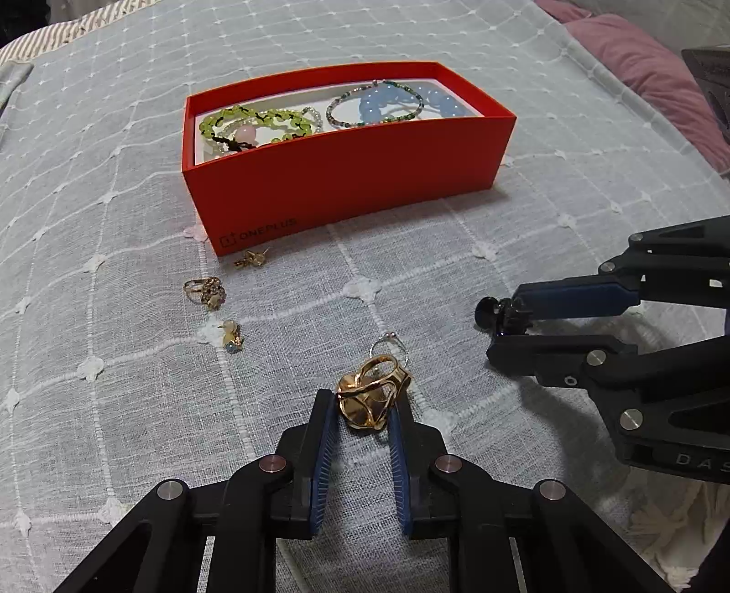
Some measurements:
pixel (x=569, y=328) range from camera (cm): 13.9
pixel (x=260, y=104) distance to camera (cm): 16.0
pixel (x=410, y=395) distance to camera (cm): 12.0
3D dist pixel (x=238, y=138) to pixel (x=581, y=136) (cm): 30.6
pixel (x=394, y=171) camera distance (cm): 15.4
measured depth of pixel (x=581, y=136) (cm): 24.1
